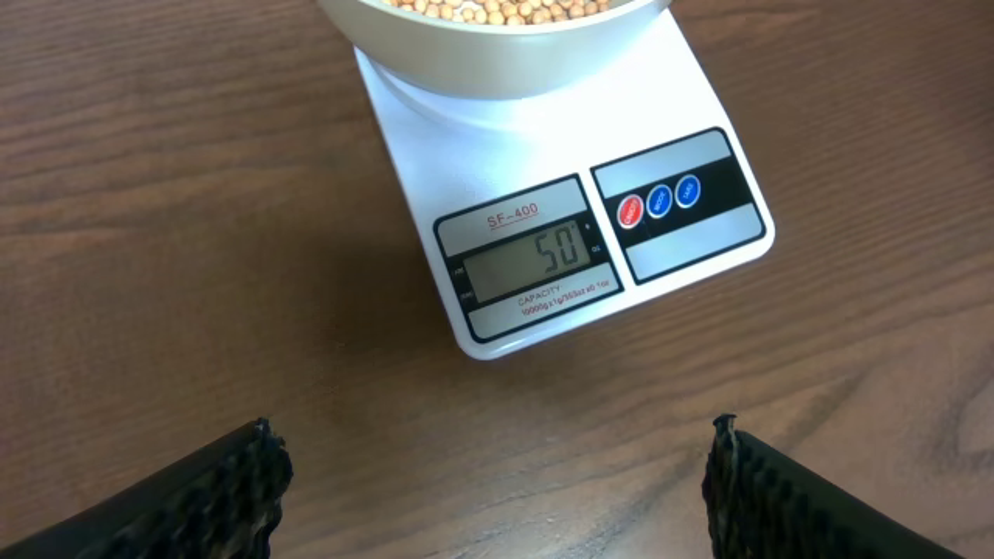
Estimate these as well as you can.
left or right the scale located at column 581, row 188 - right
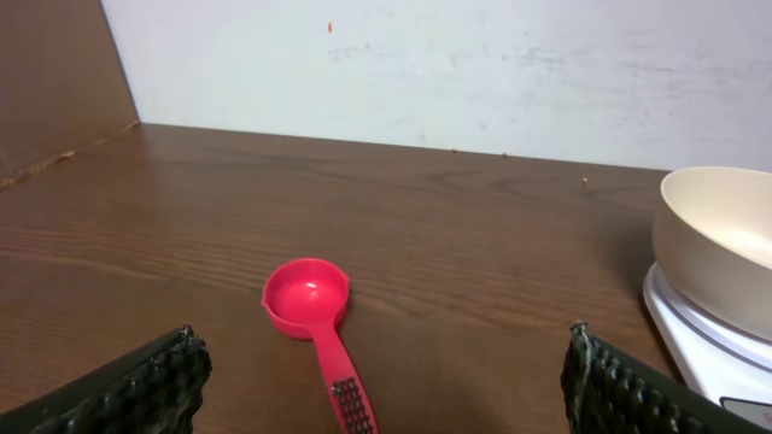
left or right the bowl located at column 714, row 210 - right
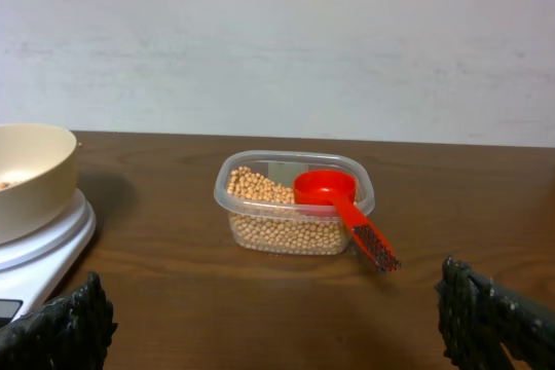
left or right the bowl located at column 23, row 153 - left
